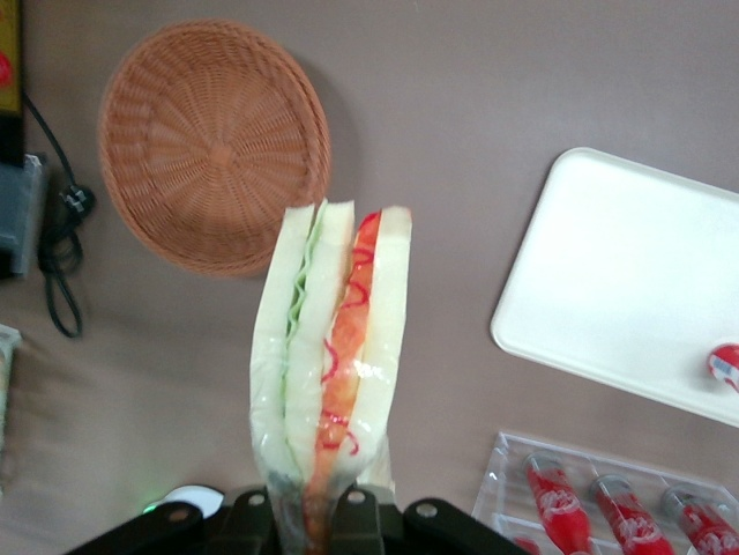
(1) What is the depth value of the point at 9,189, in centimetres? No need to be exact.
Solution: 55cm
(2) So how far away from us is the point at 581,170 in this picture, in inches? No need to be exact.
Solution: 21in
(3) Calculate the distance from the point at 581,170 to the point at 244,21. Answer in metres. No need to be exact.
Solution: 0.44m
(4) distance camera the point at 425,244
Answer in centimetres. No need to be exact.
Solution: 57cm
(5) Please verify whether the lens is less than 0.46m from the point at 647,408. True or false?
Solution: False
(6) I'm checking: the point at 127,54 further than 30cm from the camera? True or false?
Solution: True
